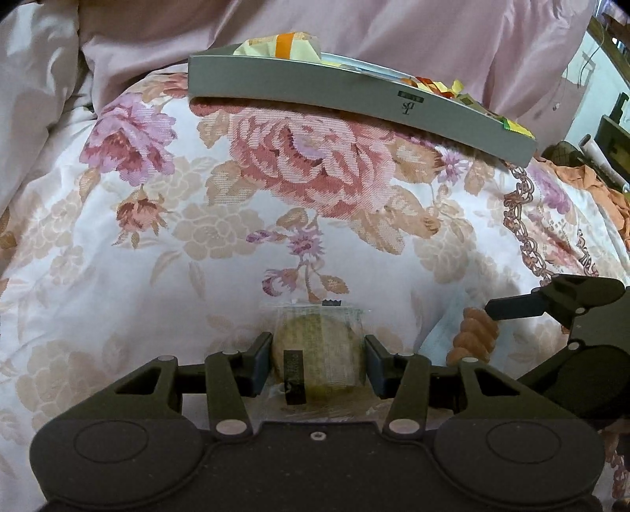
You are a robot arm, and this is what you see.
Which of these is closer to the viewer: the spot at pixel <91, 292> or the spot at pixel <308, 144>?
the spot at pixel <91, 292>
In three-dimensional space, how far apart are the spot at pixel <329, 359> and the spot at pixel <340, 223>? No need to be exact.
roughly 5 inches
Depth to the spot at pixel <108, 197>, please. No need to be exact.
roughly 7 inches
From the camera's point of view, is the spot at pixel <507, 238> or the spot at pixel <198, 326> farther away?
the spot at pixel <507, 238>
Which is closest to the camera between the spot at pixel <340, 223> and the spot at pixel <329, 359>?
the spot at pixel <329, 359>
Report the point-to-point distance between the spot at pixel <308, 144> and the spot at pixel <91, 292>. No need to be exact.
roughly 8 inches
